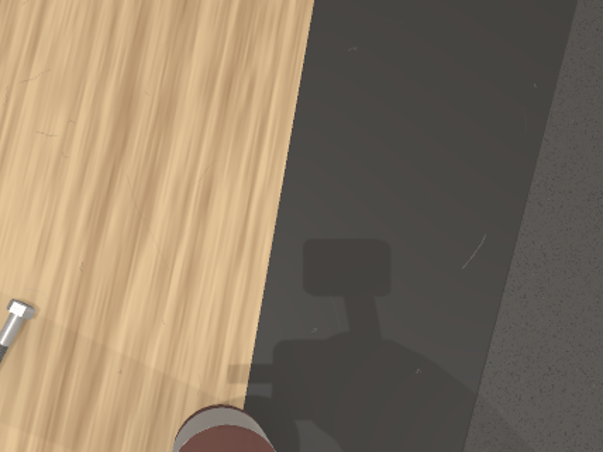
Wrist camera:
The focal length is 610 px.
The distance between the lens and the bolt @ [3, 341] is 31.1 centimetres.
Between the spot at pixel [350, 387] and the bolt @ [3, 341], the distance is 19.1 centimetres.
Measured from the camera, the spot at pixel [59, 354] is 32.4 centimetres away.
